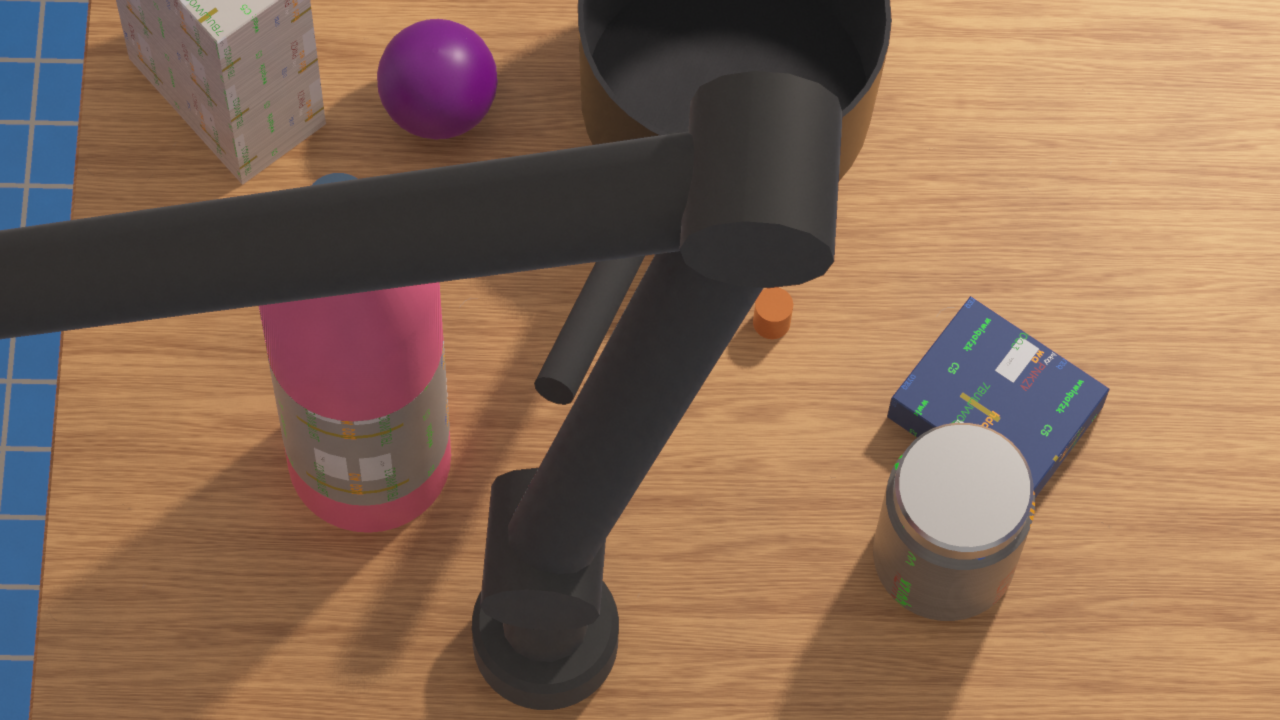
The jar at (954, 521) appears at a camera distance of 1.78 m.
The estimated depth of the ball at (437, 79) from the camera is 1.92 m.
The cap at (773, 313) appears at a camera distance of 1.91 m.
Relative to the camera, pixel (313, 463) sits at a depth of 1.81 m.
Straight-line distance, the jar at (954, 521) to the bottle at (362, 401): 0.31 m.
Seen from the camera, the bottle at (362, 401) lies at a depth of 1.72 m.
